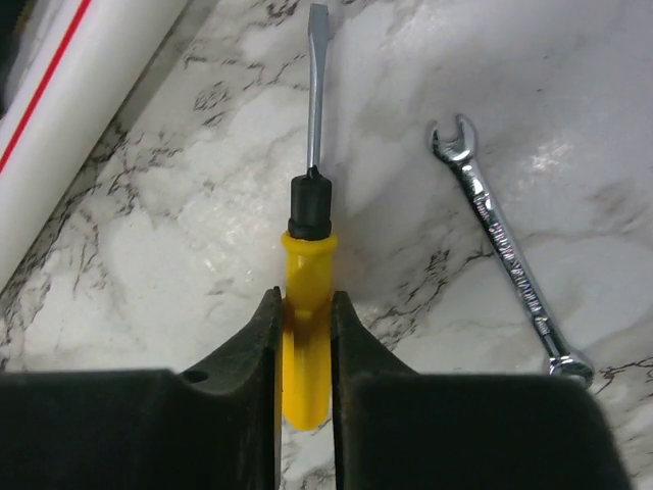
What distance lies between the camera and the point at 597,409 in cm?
3.4

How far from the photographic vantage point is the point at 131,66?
0.119 m

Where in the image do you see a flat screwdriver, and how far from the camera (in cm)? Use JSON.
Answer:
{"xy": [309, 255], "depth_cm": 12.9}

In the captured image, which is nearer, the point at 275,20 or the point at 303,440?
the point at 275,20

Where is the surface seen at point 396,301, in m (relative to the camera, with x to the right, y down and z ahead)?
(0.025, 0.020, 0.150)

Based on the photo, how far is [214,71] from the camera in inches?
5.22

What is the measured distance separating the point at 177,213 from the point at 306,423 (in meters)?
0.095

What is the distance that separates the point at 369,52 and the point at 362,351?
0.089 meters

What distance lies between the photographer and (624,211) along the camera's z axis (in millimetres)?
124

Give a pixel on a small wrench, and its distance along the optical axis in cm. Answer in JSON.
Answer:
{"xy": [505, 255], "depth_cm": 13.6}

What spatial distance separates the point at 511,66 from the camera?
0.116 meters

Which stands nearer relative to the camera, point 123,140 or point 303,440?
point 123,140

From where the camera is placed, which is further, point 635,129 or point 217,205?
point 217,205

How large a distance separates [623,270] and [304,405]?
0.394 feet

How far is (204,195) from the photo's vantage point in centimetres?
15.0

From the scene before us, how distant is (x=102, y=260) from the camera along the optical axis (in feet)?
0.559

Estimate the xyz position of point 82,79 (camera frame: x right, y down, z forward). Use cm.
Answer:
(-7.3, -5.0, 11.6)

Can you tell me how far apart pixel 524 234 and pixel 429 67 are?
2.44 inches

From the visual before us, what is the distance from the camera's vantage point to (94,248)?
0.169 metres
